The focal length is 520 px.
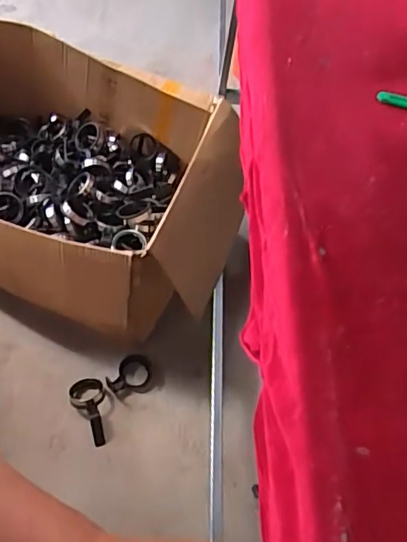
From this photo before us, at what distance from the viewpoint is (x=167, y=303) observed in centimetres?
112.3

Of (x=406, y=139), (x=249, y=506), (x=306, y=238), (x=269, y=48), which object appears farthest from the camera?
(x=249, y=506)

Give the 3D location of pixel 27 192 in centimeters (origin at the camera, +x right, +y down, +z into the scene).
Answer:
(-38.3, -17.1, 109.9)

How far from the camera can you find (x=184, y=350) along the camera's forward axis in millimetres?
1132

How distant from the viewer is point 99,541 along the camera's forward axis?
35.4cm

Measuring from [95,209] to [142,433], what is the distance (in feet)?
1.530

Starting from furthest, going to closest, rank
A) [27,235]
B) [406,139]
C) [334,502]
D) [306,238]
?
[27,235] → [406,139] → [306,238] → [334,502]

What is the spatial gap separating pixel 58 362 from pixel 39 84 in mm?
678

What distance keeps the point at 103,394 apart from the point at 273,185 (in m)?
0.666

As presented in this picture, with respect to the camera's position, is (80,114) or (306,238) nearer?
(306,238)

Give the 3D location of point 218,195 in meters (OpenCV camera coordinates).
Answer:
(0.027, -0.153, 1.034)

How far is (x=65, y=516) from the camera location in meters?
0.358

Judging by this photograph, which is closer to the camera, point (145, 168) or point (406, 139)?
point (406, 139)

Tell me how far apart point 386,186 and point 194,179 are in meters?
0.505

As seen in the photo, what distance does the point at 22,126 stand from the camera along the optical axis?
4.311 feet

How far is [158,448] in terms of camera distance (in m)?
1.044

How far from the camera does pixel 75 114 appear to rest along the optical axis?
1294 millimetres

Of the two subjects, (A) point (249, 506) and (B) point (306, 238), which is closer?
(B) point (306, 238)

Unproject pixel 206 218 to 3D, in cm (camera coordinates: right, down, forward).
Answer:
(0.4, -10.7, 103.6)

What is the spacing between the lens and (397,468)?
38.9 centimetres

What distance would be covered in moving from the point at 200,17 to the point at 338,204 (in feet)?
4.891

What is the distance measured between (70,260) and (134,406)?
37.2 centimetres

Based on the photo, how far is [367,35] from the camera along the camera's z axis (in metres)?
0.667
